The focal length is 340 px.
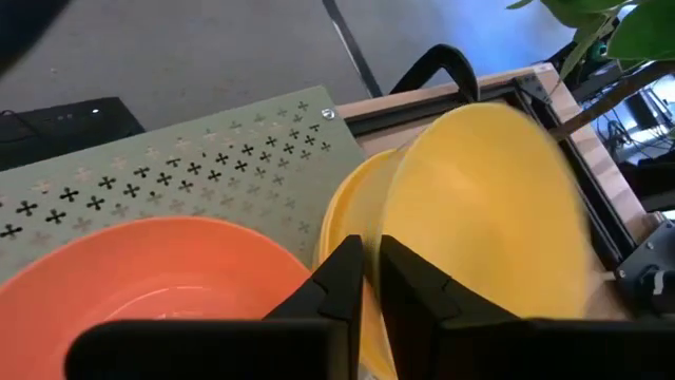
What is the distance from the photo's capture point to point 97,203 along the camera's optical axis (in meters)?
0.167

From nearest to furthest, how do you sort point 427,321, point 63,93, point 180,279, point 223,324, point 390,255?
point 223,324
point 427,321
point 390,255
point 180,279
point 63,93

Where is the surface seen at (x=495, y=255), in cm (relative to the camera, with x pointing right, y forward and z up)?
(7.5, 16.5, -3.0)

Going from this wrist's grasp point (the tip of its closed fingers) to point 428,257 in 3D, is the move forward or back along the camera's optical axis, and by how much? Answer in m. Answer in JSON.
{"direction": "forward", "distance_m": 0.043}

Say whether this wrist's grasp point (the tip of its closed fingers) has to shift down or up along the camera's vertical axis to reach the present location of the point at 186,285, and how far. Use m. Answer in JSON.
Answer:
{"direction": "down", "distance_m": 0.022}

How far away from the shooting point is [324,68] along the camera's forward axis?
1311 mm

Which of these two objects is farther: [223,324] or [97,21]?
[97,21]

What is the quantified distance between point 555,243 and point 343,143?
0.137 m

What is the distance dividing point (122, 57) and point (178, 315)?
1.125 metres

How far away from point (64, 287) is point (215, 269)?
0.053 metres

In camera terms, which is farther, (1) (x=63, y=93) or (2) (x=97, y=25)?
(2) (x=97, y=25)

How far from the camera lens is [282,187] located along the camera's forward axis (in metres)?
0.208

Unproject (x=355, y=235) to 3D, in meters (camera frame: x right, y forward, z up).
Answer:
(0.005, 0.105, -0.013)

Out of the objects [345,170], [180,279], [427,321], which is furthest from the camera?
[345,170]

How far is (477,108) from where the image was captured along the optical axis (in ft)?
0.444

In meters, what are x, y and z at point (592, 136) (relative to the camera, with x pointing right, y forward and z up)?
(0.459, 0.615, 0.103)

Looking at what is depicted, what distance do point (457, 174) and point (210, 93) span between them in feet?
3.523

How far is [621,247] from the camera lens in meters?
0.519

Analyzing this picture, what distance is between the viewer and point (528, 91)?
0.561m

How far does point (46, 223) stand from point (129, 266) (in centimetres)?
5.7

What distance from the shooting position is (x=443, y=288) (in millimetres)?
70

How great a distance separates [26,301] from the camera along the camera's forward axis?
0.364 feet

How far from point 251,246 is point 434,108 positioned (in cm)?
38.1

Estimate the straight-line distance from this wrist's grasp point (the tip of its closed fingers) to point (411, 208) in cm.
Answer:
4.7

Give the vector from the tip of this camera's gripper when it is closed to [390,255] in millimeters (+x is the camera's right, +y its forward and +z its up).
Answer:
(3, -21, 3)

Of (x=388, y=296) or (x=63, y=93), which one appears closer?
(x=388, y=296)

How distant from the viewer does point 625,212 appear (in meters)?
0.564
